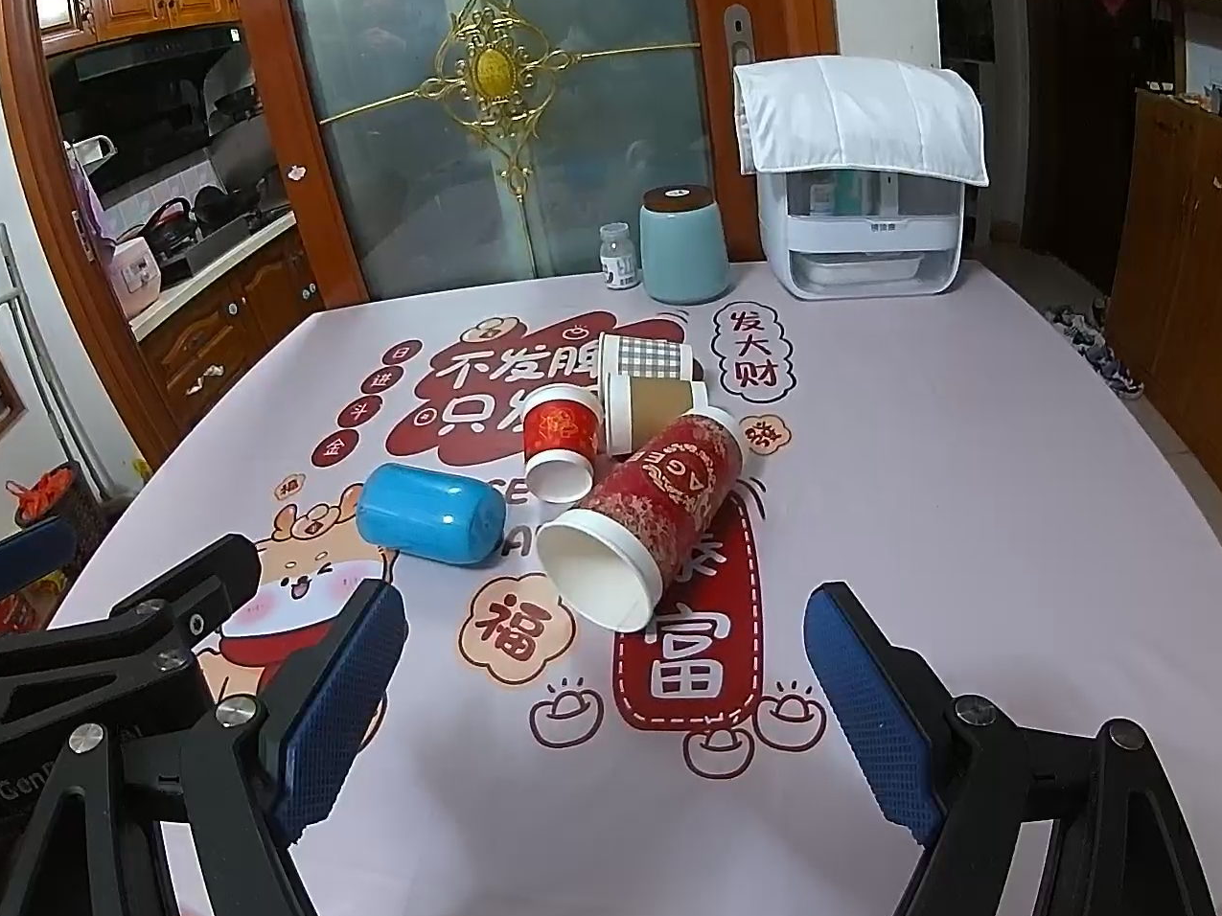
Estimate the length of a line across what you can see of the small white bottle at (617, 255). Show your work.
True size ≈ 9.4 cm
Opposite edges: (612, 223), (623, 288)
Size in pixels = √((623 - 612)² + (288 - 223)²) = 66 px
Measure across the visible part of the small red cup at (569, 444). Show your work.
True size ≈ 6.1 cm
Opposite edges: (523, 444), (599, 444)
Size in pixels = 599 - 523 = 76 px
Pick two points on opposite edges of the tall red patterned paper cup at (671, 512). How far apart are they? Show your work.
True size ≈ 16.5 cm
Opposite edges: (563, 600), (742, 456)
Size in pixels = √((742 - 563)² + (600 - 456)²) = 230 px
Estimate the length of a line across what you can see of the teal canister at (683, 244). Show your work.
True size ≈ 10.7 cm
Opposite edges: (641, 247), (724, 242)
Size in pixels = √((724 - 641)² + (247 - 242)²) = 83 px
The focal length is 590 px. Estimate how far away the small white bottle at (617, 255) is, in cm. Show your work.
Distance from the camera = focal length × true size / size in pixels = 590 × 9.4 / 66 = 84.0 cm
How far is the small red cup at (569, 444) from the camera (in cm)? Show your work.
Distance from the camera = focal length × true size / size in pixels = 590 × 6.1 / 76 = 47.4 cm
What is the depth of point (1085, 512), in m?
0.370
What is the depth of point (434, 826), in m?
0.277
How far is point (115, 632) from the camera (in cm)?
8.3
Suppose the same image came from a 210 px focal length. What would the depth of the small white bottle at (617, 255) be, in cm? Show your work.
Distance from the camera = focal length × true size / size in pixels = 210 × 9.4 / 66 = 29.9 cm
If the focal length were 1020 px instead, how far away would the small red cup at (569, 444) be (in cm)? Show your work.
Distance from the camera = focal length × true size / size in pixels = 1020 × 6.1 / 76 = 81.9 cm
